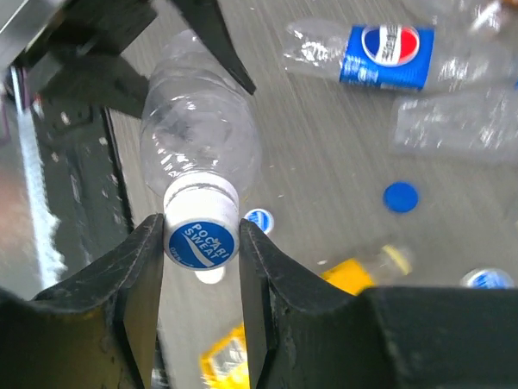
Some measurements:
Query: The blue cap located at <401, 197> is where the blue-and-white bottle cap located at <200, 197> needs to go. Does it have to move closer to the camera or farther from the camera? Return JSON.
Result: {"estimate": "farther"}
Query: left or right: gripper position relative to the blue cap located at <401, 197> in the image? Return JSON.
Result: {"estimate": "left"}
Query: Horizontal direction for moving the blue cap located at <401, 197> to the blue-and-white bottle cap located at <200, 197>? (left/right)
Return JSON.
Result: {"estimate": "left"}
